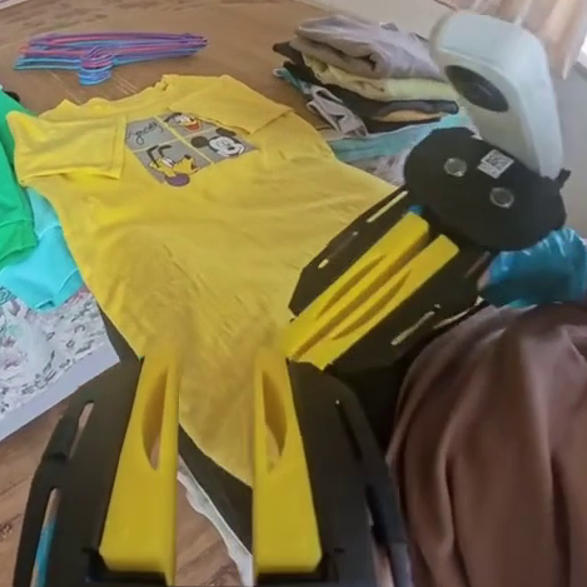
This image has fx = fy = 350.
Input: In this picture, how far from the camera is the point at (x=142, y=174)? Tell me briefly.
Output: Somewhere near 0.551 m.
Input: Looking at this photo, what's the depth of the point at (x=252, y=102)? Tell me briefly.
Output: That's 0.784 m.
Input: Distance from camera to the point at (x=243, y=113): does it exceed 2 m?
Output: no
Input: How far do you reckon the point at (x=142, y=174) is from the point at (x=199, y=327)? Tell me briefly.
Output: Roughly 0.346 m in a straight line.
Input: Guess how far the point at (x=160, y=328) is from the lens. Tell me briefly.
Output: The depth is 0.360 m.
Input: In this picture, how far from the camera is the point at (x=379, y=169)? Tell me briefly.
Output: Roughly 1.074 m from the viewpoint.
